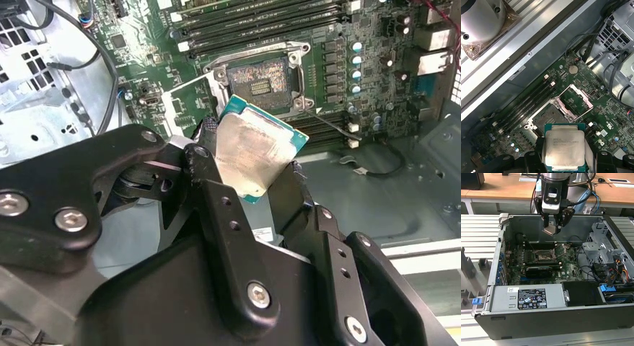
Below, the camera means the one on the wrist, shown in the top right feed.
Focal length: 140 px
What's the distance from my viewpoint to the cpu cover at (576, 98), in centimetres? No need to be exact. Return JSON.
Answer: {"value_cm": 31}
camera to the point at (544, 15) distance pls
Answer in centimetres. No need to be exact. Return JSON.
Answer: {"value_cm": 36}
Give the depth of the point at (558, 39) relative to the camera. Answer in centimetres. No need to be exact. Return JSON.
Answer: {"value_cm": 22}
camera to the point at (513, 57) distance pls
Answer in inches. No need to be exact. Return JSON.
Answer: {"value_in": 7}
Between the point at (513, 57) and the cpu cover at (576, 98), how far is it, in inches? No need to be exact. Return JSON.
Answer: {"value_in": 7}
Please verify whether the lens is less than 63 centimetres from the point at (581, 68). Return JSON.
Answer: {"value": true}
